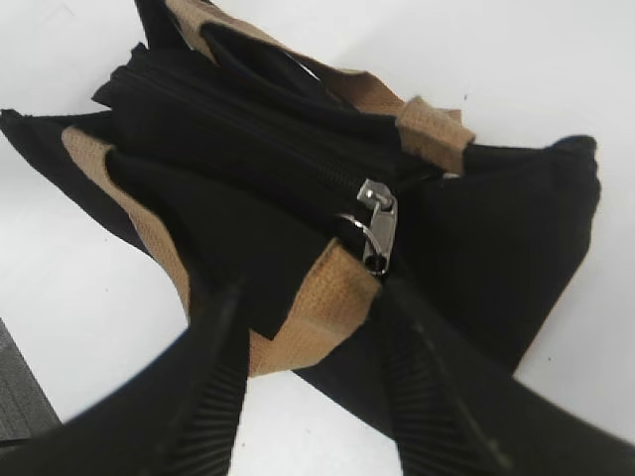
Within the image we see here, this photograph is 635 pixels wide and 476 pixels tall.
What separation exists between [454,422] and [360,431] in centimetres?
28.4

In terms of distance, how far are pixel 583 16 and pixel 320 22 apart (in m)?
0.203

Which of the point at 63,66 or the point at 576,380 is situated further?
the point at 63,66

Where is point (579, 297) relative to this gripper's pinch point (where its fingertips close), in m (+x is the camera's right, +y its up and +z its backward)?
(0.167, -0.024, -0.191)

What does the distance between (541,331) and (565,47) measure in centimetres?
20.3

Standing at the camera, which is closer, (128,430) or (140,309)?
(128,430)

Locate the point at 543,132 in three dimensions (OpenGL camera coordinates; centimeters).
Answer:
(15.6, 6.1, -34.2)

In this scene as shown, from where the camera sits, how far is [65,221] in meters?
0.445

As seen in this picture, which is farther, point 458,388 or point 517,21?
point 517,21

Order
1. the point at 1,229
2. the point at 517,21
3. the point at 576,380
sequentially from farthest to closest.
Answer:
1. the point at 1,229
2. the point at 517,21
3. the point at 576,380

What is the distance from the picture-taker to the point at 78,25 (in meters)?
0.508

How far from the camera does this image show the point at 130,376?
1.269 feet

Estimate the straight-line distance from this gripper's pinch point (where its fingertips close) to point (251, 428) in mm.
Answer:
264

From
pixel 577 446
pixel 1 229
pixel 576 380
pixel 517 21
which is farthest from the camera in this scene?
pixel 1 229

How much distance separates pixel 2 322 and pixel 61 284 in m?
0.066

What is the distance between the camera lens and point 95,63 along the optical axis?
0.487 metres

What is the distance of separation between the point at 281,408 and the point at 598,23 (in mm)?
356

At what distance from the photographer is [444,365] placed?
3.23 inches

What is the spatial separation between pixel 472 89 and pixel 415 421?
0.322m

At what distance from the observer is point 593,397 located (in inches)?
11.67

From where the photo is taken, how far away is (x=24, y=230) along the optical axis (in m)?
0.456

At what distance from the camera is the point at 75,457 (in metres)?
0.056

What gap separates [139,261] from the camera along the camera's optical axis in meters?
0.412

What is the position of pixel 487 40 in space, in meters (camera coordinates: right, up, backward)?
(0.128, 0.137, -0.373)

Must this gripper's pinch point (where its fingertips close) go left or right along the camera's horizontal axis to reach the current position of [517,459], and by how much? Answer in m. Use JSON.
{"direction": "right", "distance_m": 0.024}

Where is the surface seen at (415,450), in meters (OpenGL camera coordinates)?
(0.018, -0.042, -0.090)

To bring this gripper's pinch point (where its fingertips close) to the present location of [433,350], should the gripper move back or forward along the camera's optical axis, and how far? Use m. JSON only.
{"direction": "back", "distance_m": 0.034}
